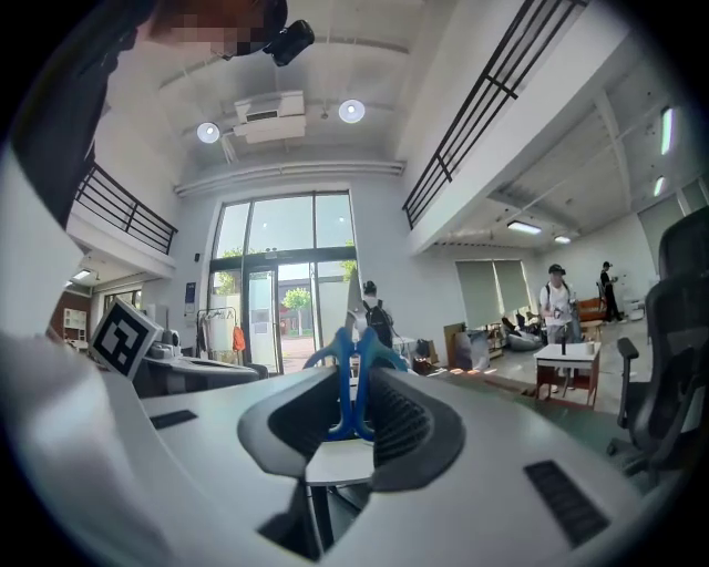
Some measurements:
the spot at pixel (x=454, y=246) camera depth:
3.9 m.
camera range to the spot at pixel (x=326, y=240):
3.8 m.
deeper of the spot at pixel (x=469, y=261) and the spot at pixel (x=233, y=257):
The spot at pixel (x=469, y=261).
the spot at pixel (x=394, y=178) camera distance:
4.1 m.
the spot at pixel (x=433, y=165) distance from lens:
2.6 m.
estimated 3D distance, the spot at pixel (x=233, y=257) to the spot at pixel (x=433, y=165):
4.6 m.
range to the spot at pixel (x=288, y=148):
3.6 m.
